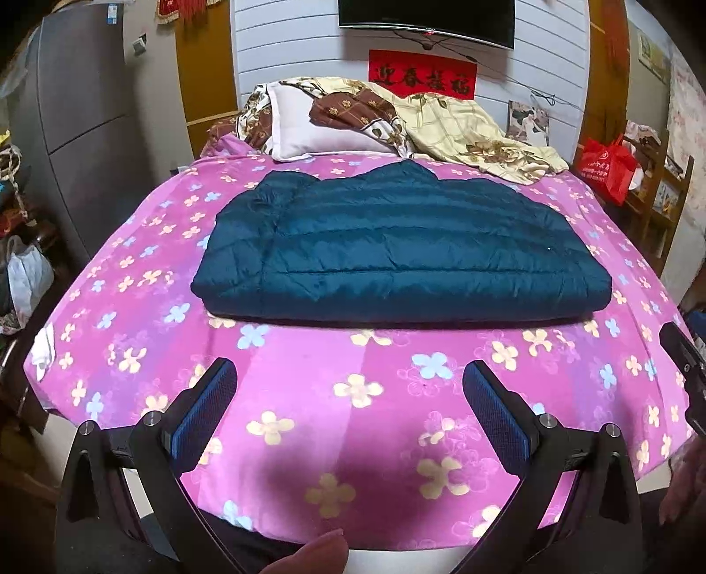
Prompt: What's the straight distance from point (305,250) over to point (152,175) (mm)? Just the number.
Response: 1750

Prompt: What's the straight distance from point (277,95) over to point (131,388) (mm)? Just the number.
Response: 975

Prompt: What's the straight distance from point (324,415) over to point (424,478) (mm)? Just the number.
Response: 110

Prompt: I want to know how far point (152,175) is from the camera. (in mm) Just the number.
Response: 1316

